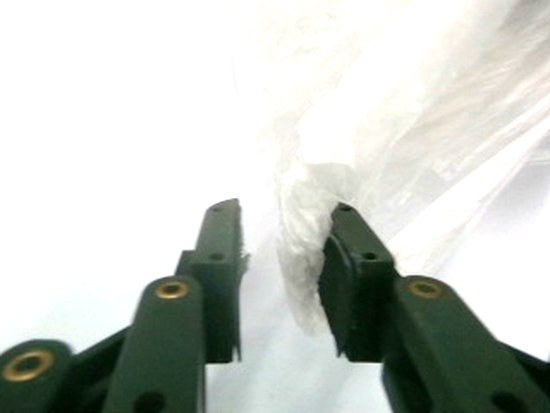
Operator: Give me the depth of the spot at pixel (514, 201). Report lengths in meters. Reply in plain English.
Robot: From where the picture was taken, the spot at pixel (514, 201) is about 0.189 metres away.
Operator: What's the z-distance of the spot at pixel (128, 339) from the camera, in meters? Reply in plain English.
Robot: The depth of the spot at pixel (128, 339) is 0.057 metres.
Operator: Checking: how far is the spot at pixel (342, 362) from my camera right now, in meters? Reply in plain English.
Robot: The z-distance from the camera to the spot at pixel (342, 362) is 0.133 metres.
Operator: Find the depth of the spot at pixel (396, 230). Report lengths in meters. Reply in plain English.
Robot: From the look of it, the spot at pixel (396, 230) is 0.143 metres from the camera.
